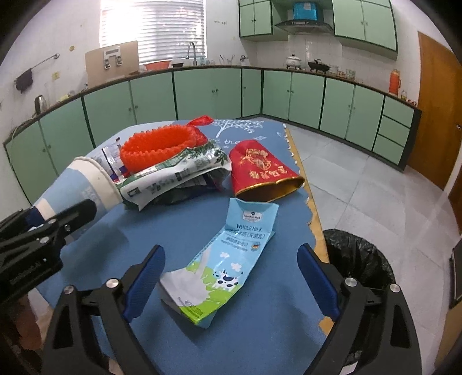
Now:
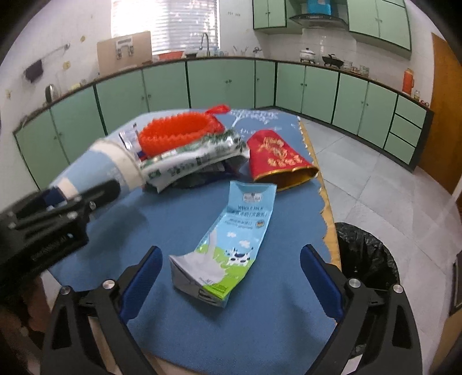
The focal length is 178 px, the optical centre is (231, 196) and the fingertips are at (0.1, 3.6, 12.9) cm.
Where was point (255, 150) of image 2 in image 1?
[237, 163]
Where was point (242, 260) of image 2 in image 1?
[229, 284]
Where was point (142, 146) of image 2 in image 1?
[124, 161]
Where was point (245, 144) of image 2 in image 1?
[227, 157]
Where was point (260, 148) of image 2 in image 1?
[242, 160]
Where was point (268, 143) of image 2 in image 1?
[251, 154]
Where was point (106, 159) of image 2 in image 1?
[82, 178]
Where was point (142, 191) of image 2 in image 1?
[124, 209]
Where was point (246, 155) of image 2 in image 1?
[228, 168]
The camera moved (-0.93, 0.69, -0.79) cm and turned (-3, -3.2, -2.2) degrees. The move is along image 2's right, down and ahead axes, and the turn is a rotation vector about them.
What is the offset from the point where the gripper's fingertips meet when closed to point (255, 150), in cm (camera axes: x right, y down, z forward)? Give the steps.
In image 1: (237, 163)
Lens distortion: small
With the camera's turn undone = (237, 163) rotated by (3, 3.2, 2.2) degrees = (249, 154)
Shift in x = 249 - 255 = -6 px, too small to triangulate
Estimated depth ≈ 21.2 cm
Right of the camera ≈ 3.0 cm
Down from the camera ≈ -5.7 cm
From the fingertips = (right, down, depth) - fingertips = (3.0, -5.7, 21.2) - (0.1, 3.6, 12.9) = (2.9, -9.3, 8.3) cm
Is that point where the fingertips would close? no
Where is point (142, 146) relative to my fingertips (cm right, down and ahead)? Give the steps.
In image 1: (124, 161)
Lens distortion: too large to triangulate
Estimated depth ≈ 23.7 cm
Right of the camera ≈ -13.3 cm
Down from the camera ≈ -7.6 cm
From the fingertips = (right, down, depth) - fingertips = (-13.3, -7.6, 23.7) - (0.1, 3.6, 12.9) = (-13.4, -11.2, 10.8) cm
Is that point where the fingertips would close? no
